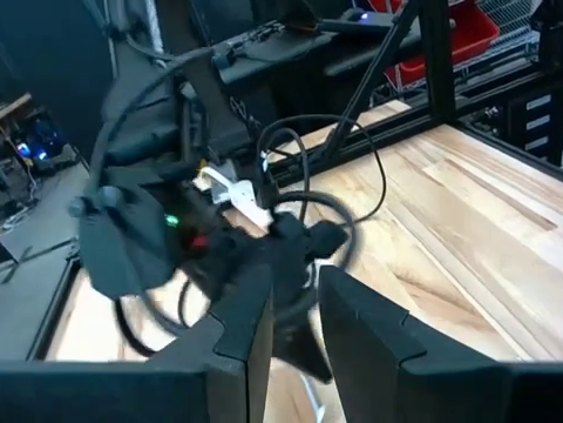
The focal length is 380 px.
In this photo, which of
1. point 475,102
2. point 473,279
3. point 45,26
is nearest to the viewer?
point 473,279

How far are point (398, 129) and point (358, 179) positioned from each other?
0.14m

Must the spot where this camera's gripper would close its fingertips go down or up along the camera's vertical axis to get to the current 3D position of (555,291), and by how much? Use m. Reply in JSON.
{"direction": "down", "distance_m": 0.057}

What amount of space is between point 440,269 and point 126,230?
351mm

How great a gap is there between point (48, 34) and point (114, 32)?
7.022 feet

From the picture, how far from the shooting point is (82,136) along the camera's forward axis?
7.360 ft

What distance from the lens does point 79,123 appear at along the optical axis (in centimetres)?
220.8

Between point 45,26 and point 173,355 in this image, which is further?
point 45,26

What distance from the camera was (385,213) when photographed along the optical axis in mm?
549

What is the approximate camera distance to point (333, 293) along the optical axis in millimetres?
88

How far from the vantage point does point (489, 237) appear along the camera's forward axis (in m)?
0.45

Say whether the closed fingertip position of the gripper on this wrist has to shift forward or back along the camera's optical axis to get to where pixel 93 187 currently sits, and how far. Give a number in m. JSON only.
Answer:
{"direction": "forward", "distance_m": 0.122}

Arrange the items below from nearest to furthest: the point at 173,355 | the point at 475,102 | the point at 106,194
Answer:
the point at 173,355
the point at 106,194
the point at 475,102

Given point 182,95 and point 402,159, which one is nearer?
point 182,95

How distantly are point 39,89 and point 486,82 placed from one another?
224.0cm

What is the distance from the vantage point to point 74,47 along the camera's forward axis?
6.642 ft

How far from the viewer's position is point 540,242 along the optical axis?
0.43 m

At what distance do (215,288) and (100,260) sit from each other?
0.09m

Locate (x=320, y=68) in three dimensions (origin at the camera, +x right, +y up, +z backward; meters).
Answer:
(0.101, 0.372, -1.000)

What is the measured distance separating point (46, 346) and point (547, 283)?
62.7 cm

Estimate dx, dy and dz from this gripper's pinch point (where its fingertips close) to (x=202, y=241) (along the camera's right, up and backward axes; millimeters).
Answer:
(-63, -2, -169)

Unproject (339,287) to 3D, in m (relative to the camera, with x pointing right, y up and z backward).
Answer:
(0.013, -0.018, -0.089)

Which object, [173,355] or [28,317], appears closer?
[173,355]

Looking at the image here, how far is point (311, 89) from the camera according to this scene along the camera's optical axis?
102.9cm

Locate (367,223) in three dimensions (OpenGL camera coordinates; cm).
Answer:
(12.0, -1.7, -53.9)

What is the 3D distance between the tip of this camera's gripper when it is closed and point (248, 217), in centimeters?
52.6

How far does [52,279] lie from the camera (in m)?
2.36
